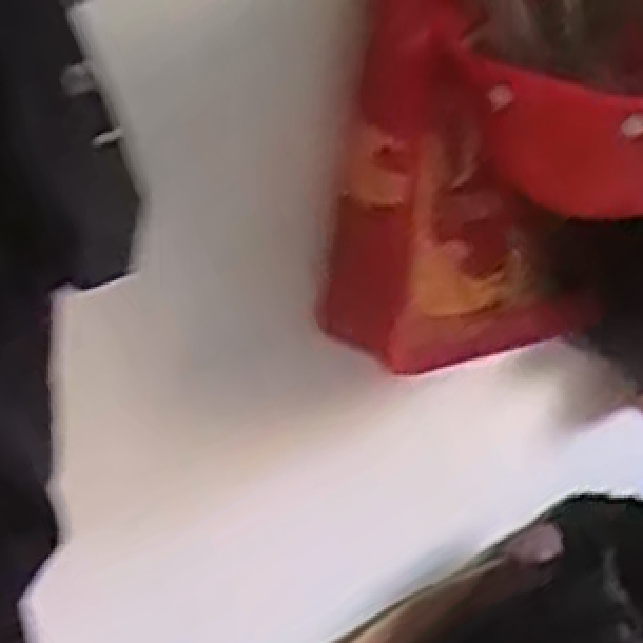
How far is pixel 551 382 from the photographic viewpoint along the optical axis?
1.30 m

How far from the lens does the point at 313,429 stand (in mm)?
1173

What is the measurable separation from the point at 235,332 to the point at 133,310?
0.12 m

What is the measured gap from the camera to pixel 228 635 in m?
1.24

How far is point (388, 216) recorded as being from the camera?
36.95 inches

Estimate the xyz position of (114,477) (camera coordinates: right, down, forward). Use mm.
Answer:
(-179, 136, 1064)

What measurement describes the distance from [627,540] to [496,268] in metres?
0.57

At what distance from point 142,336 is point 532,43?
1.197ft

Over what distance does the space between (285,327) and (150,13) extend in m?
0.38

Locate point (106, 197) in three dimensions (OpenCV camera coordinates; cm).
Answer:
(-12.0, -6.9, 70.1)

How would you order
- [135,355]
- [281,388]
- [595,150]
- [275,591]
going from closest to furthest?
[595,150] → [135,355] → [281,388] → [275,591]

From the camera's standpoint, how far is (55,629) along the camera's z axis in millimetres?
1113

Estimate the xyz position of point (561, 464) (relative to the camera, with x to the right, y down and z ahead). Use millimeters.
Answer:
(278, 166, 1420)

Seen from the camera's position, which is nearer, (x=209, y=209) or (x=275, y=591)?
(x=209, y=209)

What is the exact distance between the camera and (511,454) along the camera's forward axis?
133.9 centimetres

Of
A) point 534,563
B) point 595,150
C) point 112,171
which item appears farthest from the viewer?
point 534,563

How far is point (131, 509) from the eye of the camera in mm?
1099

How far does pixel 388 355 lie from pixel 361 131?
19.1cm

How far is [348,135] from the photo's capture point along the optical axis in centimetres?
93.3

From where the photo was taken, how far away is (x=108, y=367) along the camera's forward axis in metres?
0.97

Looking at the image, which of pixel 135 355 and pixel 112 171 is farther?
pixel 135 355

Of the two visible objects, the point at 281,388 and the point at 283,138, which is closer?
the point at 283,138

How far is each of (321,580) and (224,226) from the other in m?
0.48
